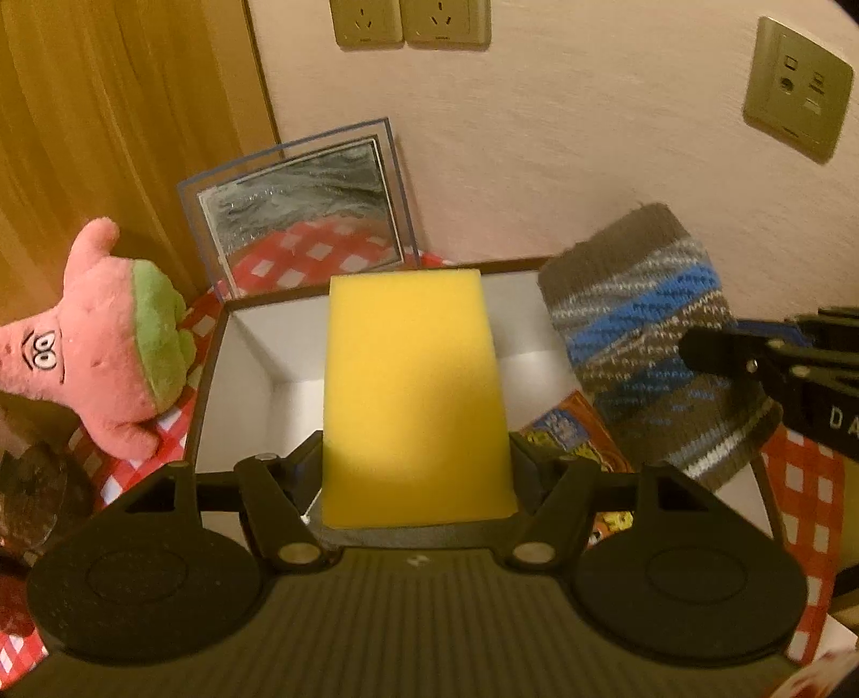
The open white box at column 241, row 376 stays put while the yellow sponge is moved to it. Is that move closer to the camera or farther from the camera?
farther
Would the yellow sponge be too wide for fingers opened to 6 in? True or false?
false
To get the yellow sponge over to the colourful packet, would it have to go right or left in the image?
right
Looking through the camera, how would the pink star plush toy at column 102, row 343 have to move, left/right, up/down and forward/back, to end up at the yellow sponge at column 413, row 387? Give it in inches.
10.4 in right, 0.6 in down, 4.7 in back
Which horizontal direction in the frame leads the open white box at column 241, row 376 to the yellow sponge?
right
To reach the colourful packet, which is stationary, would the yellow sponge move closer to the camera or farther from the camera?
farther
